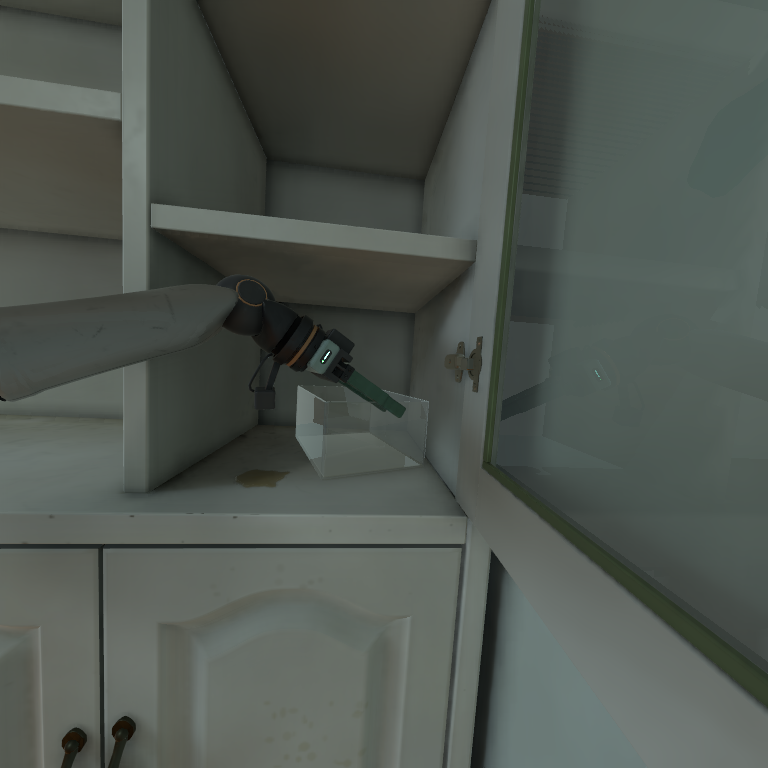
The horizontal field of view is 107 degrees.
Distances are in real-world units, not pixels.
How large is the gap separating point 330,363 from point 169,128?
1.070 ft

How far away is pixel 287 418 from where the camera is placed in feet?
2.222

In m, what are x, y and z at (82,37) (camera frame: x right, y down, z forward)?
(-0.627, -0.721, 0.576)

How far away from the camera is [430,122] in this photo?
1.654 feet

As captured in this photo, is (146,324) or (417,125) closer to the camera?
(146,324)

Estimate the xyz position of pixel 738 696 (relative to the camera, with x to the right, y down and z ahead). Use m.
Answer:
(0.116, 0.102, 0.091)

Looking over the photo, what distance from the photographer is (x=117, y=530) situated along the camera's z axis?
279 millimetres

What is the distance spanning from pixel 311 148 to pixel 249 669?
85.9 centimetres

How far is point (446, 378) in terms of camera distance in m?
0.421

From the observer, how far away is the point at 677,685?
107 mm

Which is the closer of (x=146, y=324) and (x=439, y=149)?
(x=146, y=324)

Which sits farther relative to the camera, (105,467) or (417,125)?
(417,125)

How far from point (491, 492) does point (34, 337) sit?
372 millimetres

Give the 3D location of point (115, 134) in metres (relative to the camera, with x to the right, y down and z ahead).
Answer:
(-0.298, -0.276, 0.307)

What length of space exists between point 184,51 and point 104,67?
50.2 cm

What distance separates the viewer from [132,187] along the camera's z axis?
11.49 inches

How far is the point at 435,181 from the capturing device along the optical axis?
56.0 centimetres

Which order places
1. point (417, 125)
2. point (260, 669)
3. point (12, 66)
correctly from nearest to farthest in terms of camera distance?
1. point (260, 669)
2. point (417, 125)
3. point (12, 66)

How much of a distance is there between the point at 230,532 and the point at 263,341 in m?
0.208

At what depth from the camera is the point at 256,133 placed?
1.820 feet

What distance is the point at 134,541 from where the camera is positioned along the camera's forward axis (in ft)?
0.924

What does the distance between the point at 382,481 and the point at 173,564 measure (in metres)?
0.246

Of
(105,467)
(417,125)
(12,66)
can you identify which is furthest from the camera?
(12,66)
